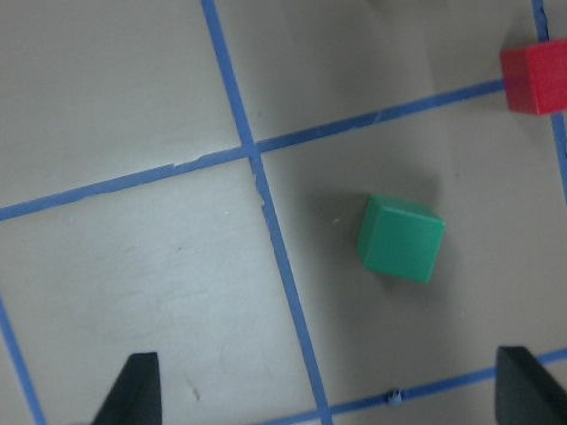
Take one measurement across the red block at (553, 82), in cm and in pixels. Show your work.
Physical size ≈ 4.8 cm
Opposite edges: (546, 43), (559, 111)
Size in pixels = √((559 - 546)² + (111 - 43)²) = 69 px
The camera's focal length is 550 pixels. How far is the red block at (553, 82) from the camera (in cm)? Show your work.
Distance from the camera = focal length · physical size / size in pixels = 550 · 4.8 / 69 = 38.3 cm
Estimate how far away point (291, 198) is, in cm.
44.5
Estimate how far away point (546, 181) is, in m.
0.444
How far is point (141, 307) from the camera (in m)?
0.459
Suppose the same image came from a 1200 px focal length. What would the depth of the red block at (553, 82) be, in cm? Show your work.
Distance from the camera = focal length · physical size / size in pixels = 1200 · 4.8 / 69 = 83.5 cm
